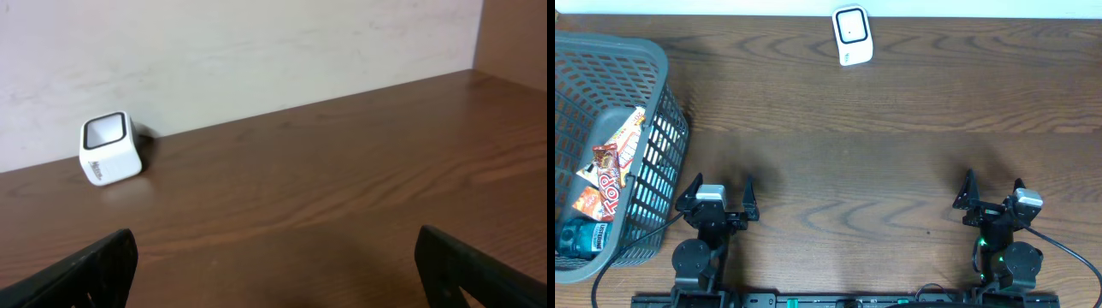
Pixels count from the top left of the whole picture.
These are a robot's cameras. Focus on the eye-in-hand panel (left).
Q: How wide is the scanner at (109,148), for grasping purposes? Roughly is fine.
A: 0.09 metres
